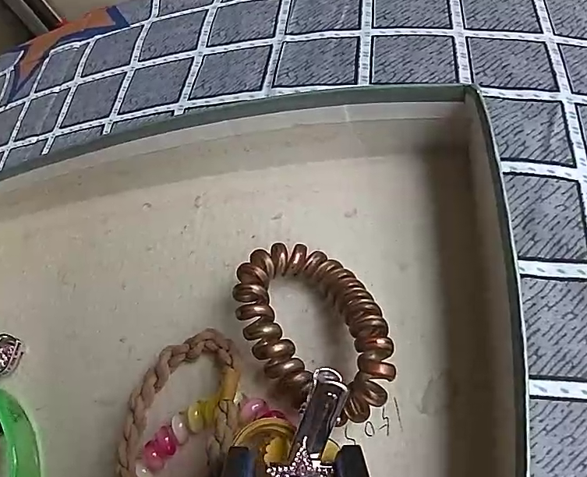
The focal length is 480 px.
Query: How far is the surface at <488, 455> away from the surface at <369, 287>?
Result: The surface at <488, 455> and the surface at <369, 287> are 6.4 centimetres apart.
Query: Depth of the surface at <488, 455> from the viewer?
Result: The camera sees the surface at <488, 455> at a depth of 11.7 centimetres.
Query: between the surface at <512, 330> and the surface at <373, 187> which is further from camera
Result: Of the surface at <512, 330> and the surface at <373, 187>, the camera is farther from the surface at <373, 187>.
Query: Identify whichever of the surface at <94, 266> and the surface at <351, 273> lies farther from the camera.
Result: In this photo, of the surface at <94, 266> and the surface at <351, 273>, the more distant one is the surface at <94, 266>.
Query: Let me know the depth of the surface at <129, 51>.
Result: From where the picture was taken, the surface at <129, 51> is about 25.8 centimetres away.
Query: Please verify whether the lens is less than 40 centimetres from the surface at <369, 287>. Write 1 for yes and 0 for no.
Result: 1
